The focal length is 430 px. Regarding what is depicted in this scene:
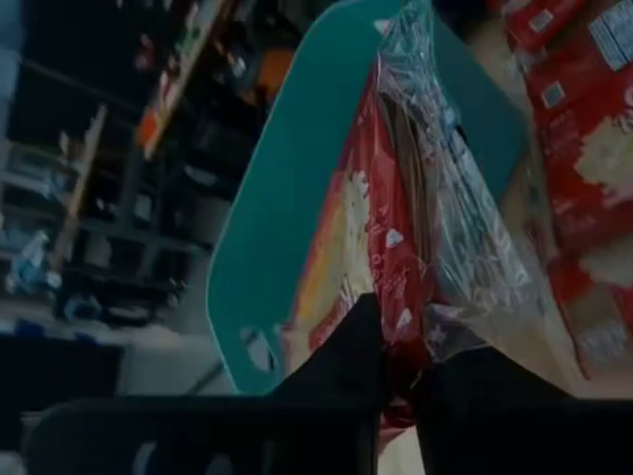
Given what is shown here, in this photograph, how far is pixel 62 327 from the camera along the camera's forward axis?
4.017 meters

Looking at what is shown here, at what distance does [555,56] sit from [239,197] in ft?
0.888

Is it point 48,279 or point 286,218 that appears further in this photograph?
point 48,279

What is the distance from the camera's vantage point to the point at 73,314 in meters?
3.639

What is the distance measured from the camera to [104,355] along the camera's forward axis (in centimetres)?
407.5

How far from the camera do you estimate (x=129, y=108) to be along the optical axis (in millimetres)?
3690

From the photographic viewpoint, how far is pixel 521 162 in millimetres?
274

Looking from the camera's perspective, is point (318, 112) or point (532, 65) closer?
point (532, 65)

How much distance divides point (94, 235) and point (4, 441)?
1672 millimetres

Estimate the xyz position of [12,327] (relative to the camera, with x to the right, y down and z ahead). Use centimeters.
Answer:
(-256.9, 77.0, 387.7)

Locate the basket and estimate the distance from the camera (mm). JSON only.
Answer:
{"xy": [289, 185], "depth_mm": 405}

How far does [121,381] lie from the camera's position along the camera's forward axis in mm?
4019

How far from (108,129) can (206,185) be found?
3.658 ft

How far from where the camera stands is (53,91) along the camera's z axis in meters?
3.574

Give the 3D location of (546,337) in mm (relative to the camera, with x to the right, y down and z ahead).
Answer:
(128, 55, 224)

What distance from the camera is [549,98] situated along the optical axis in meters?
0.260

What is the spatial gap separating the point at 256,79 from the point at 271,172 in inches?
81.44

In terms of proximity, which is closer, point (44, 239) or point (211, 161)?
point (211, 161)
